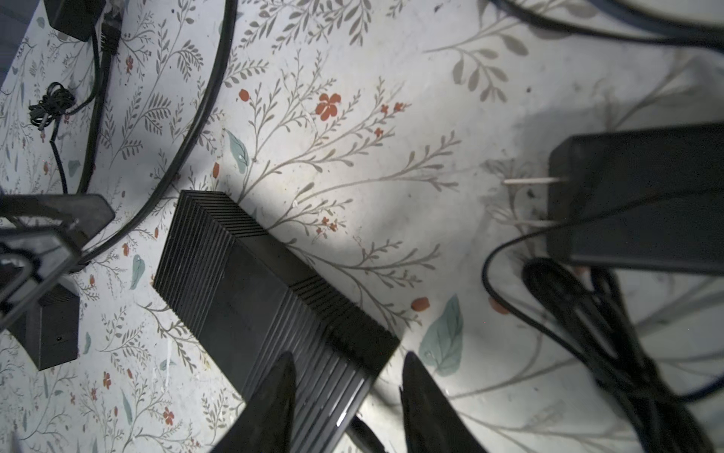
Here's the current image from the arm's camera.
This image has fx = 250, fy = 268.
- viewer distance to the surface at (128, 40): 9 in
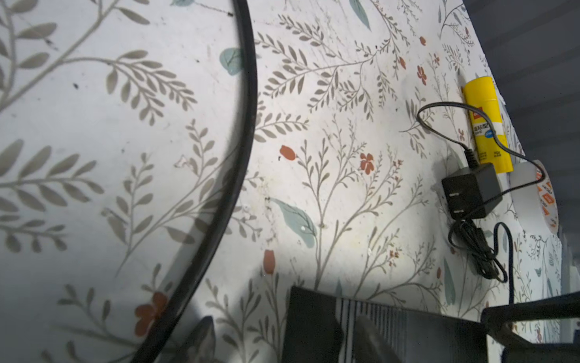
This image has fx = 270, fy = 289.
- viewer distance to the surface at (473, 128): 12 in
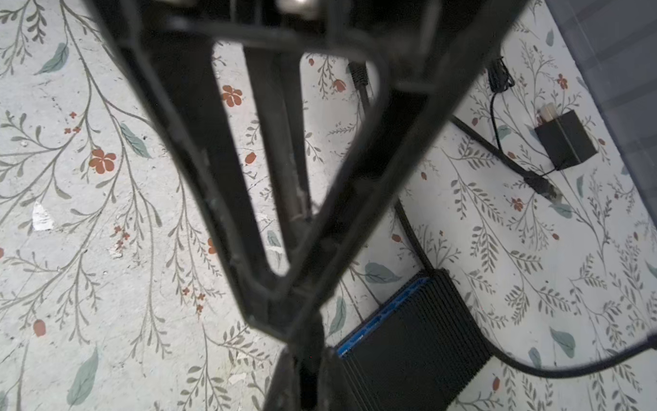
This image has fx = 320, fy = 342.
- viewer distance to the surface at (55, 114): 8 in
